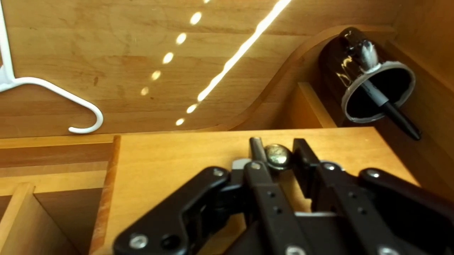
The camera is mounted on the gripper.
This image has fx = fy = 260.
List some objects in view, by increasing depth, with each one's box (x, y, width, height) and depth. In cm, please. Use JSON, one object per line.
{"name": "brown ceramic mug", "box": [319, 28, 97, 95], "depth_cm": 27.5}
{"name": "black marker", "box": [361, 80, 60, 61], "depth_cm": 28.6}
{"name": "white plastic hanger", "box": [0, 0, 104, 134], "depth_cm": 29.7}

